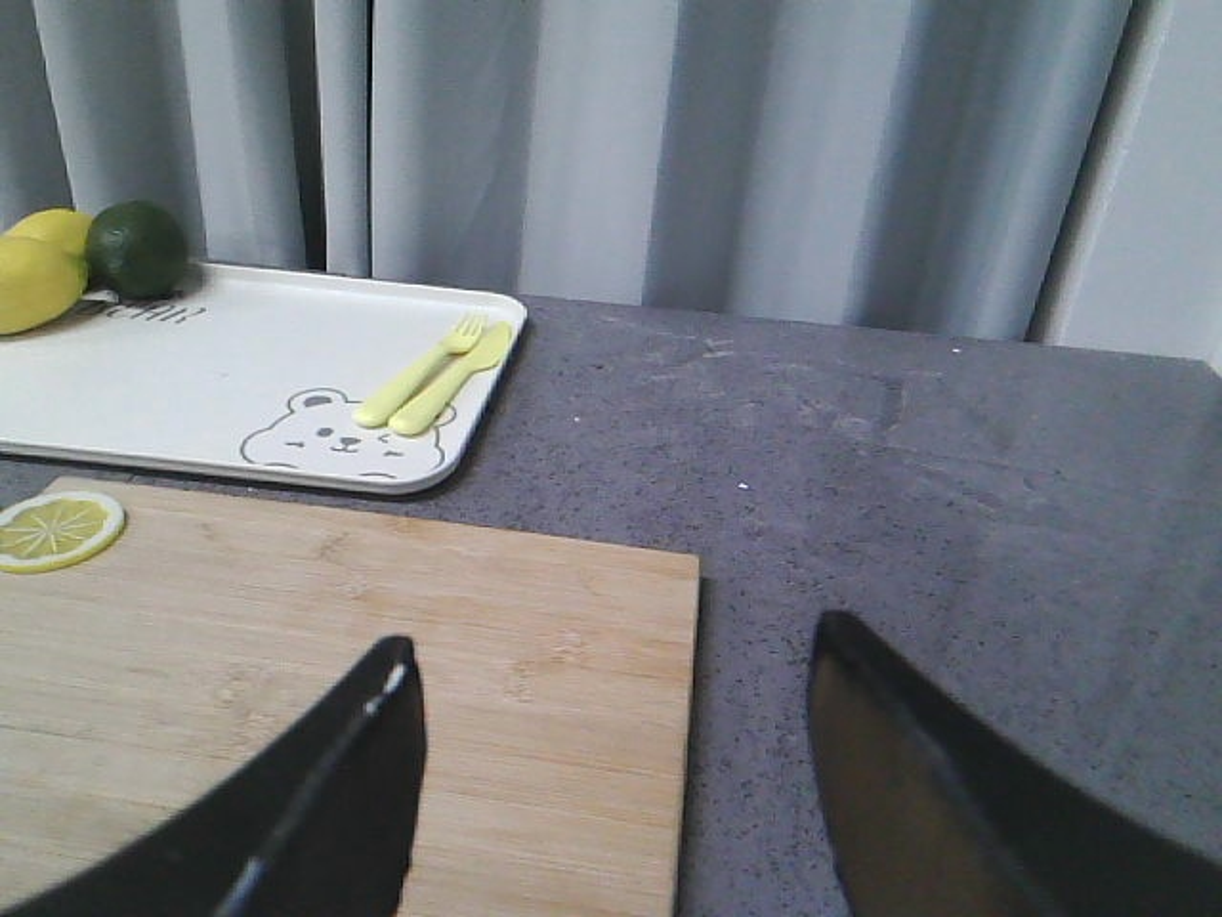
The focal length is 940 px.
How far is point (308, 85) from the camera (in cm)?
72.5
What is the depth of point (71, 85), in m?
0.730
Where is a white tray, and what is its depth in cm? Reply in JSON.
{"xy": [239, 377], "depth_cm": 60.7}
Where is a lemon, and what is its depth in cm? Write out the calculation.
Position in the image: (44, 277)
Opposite edges: (43, 241), (43, 321)
Apparent span = 321 - 241 = 80 px
Physical span ~ 5.4 cm
Distance from the camera = focal length * physical span / apparent span = 940 * 5.4 / 80 = 63.5 cm
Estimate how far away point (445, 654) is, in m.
0.390
